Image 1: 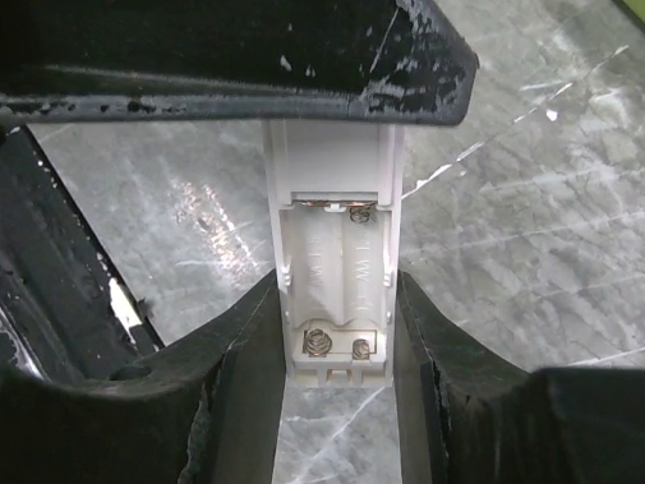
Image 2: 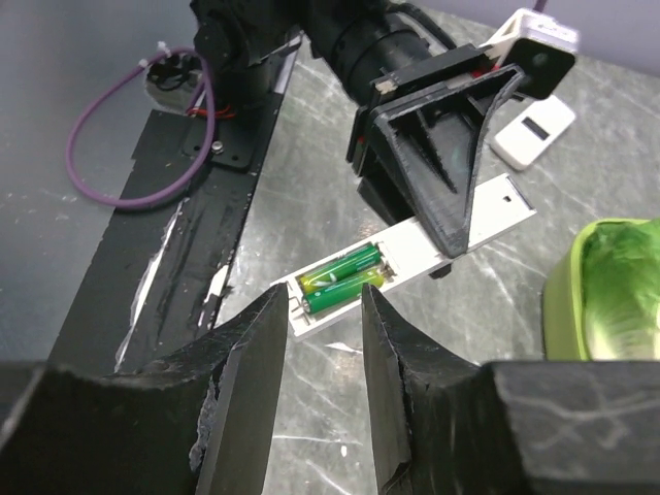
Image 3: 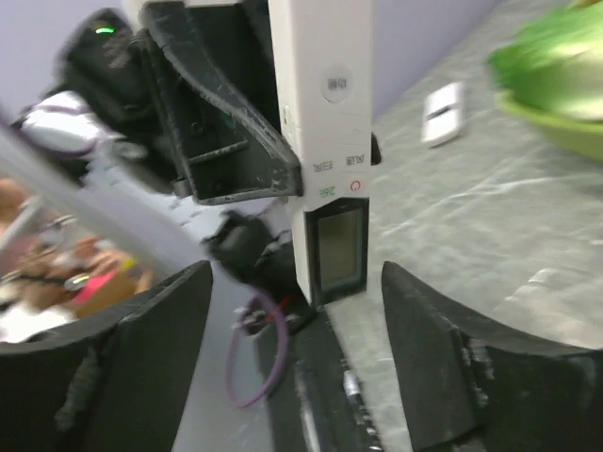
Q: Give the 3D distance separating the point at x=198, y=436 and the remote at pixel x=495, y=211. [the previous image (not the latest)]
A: roughly 0.202 m
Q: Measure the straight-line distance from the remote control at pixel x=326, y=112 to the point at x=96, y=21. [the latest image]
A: roughly 0.199 m
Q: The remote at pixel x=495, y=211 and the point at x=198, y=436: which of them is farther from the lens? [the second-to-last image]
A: the remote at pixel x=495, y=211
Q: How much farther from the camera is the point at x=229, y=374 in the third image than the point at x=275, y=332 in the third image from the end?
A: 0.420 m
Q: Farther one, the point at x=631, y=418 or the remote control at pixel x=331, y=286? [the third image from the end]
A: the remote control at pixel x=331, y=286
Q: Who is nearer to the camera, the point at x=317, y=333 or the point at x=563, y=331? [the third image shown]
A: the point at x=563, y=331
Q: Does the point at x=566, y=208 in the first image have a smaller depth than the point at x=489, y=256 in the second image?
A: yes
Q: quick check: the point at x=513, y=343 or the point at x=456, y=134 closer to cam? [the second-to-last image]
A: the point at x=456, y=134
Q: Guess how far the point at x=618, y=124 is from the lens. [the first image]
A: roughly 0.271 m
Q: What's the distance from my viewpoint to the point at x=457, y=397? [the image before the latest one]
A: roughly 0.041 m
